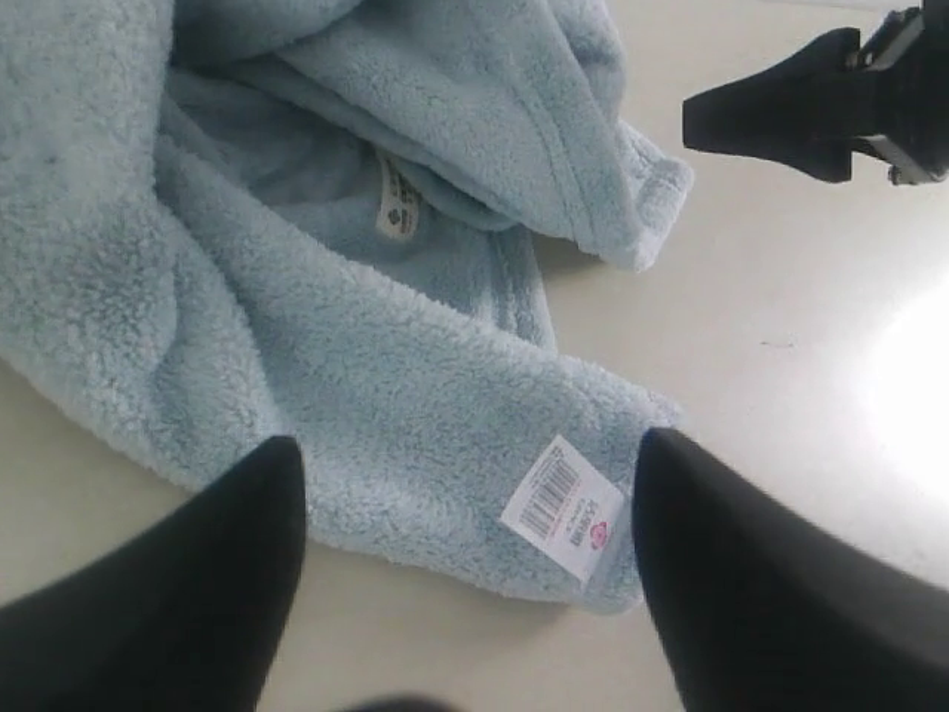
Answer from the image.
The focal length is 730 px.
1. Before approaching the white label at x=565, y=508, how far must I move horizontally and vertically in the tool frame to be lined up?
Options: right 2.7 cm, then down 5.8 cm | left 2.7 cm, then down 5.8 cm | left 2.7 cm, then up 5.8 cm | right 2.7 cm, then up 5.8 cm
right 2.7 cm, then down 5.8 cm
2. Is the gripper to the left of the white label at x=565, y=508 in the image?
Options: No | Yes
Yes
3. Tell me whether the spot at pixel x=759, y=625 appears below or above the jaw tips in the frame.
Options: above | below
below
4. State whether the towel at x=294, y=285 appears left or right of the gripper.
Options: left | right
left
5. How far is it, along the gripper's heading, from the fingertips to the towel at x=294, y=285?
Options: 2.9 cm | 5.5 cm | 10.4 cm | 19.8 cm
10.4 cm
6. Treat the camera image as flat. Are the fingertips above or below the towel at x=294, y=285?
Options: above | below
below
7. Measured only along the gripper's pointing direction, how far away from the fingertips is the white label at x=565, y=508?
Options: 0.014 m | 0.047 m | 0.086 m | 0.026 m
0.086 m
